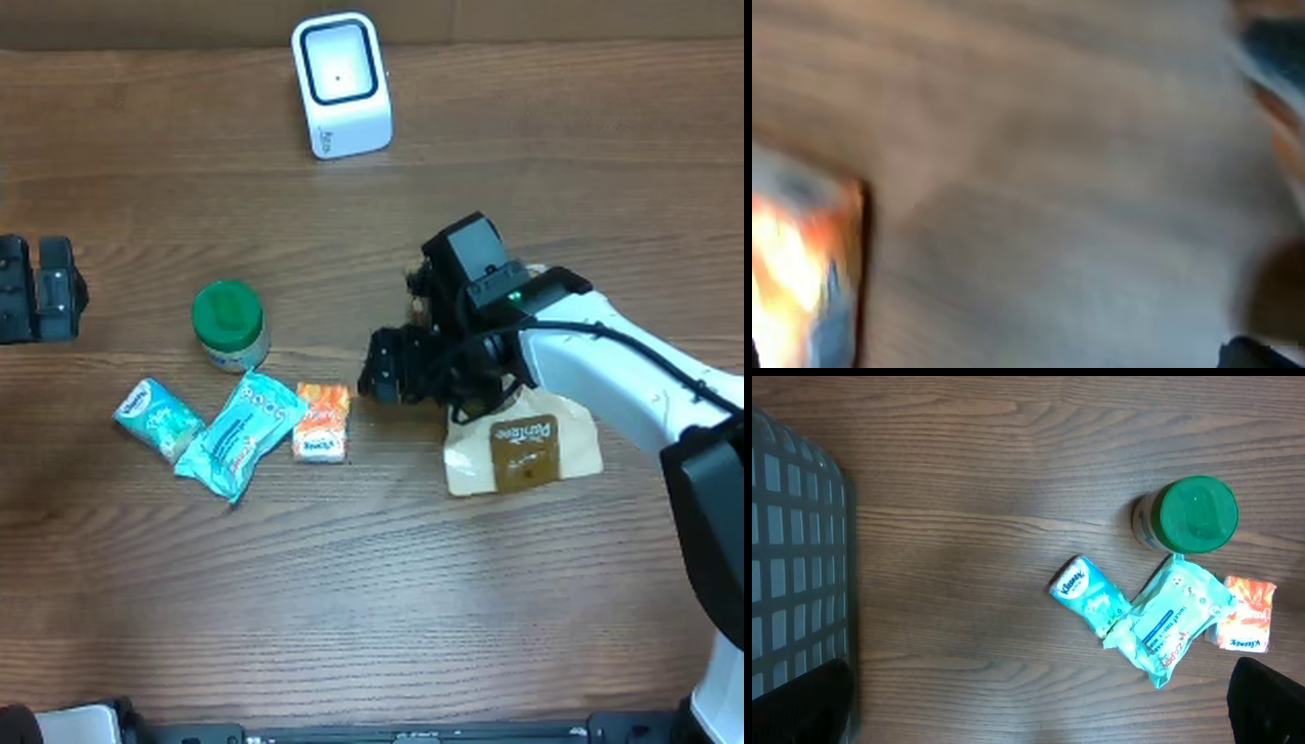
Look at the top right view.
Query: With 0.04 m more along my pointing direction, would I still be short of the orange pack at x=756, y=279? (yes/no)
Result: no
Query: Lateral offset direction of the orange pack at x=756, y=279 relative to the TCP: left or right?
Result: left
